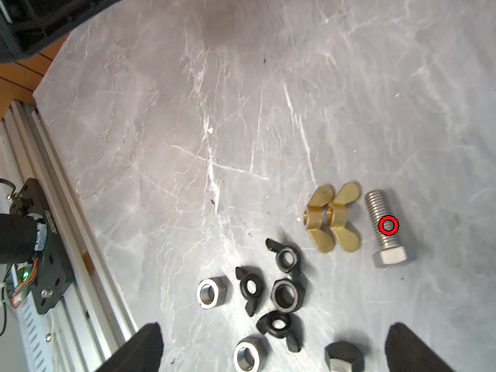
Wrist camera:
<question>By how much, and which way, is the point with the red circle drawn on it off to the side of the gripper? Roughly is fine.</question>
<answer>The side-to-side move that centers the gripper on the point with the red circle drawn on it is 81 millimetres right.</answer>
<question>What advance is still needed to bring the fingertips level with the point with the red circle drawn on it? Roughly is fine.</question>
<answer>Along the tool axis, the point with the red circle drawn on it sits beyond the tool tip by 86 millimetres.</answer>
